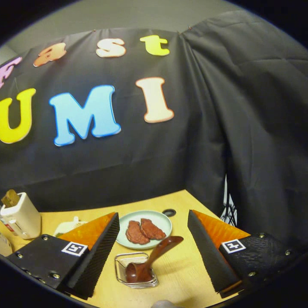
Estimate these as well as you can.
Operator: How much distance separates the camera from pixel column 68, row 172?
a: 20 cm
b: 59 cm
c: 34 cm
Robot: b
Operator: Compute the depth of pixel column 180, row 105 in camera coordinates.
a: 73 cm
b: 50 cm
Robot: a
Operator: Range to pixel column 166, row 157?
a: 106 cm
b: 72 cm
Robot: b
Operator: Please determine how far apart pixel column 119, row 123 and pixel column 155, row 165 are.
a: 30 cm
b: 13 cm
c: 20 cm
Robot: a
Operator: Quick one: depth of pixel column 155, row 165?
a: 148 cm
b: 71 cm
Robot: b
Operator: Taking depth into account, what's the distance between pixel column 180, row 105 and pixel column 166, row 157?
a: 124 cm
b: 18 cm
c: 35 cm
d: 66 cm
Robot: c
